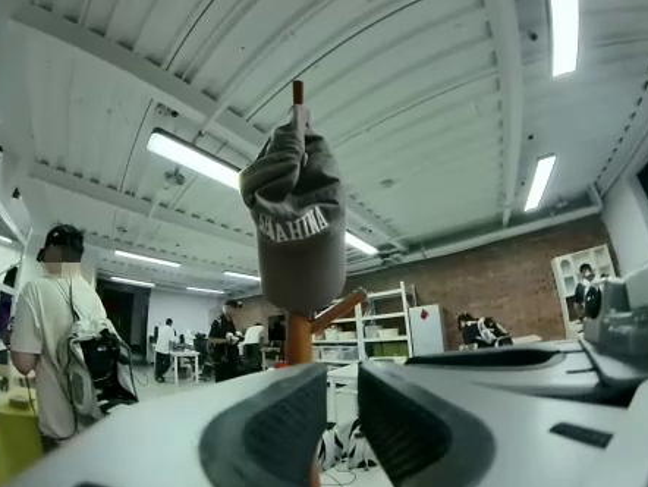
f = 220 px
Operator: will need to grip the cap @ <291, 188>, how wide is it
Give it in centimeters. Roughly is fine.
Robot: 10 cm
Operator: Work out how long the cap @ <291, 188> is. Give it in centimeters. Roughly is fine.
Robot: 21 cm
